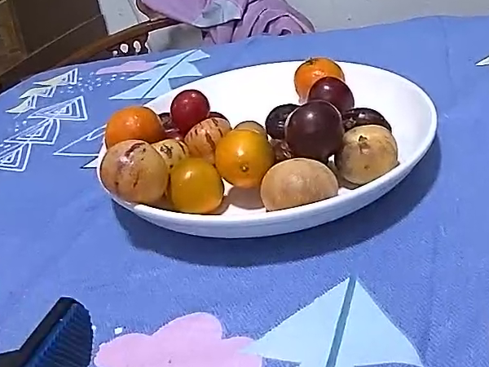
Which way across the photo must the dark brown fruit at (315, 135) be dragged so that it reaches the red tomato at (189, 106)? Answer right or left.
left
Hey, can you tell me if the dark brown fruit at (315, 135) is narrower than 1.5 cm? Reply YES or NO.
NO
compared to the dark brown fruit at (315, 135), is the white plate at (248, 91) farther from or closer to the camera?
farther
